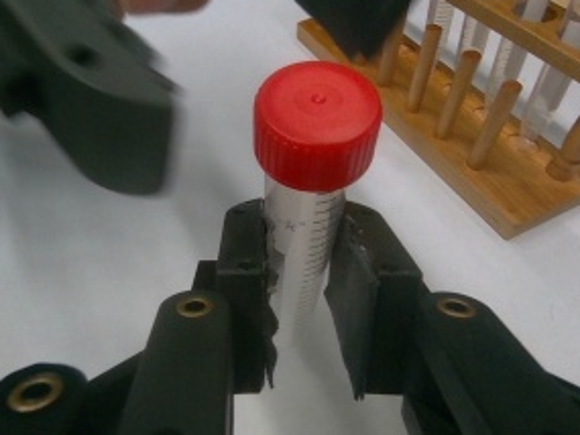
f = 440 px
Along the viewing direction, how far away is the spot at pixel 359,429 (centimetres)? Tell me briefly. -> Maybe 19.2 cm.
Tell me the distance from the viewpoint to the spot at pixel 540,340. (in centimetres) Tell me briefly. -> Depth: 22.2 cm.
Which one's nearer, the spot at pixel 430,120 or the spot at pixel 306,399? Tell me briefly. -> The nearer one is the spot at pixel 306,399.
